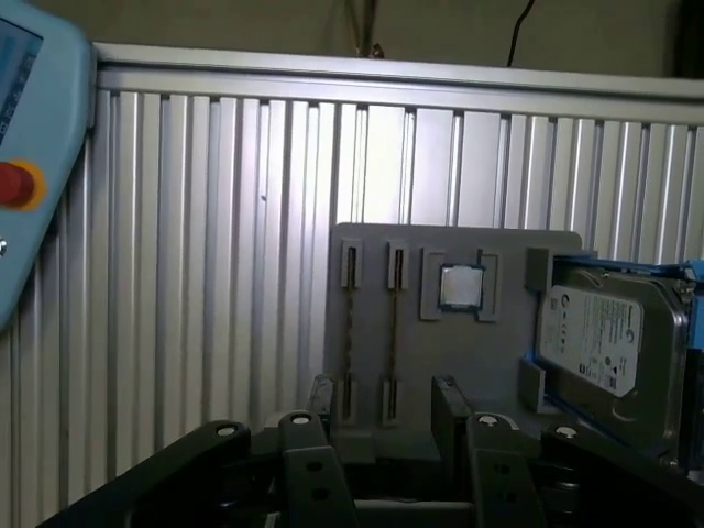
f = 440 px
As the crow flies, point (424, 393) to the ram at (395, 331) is 6 centimeters.
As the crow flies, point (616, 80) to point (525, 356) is 24 centimeters.
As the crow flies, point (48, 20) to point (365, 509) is 38 centimeters.
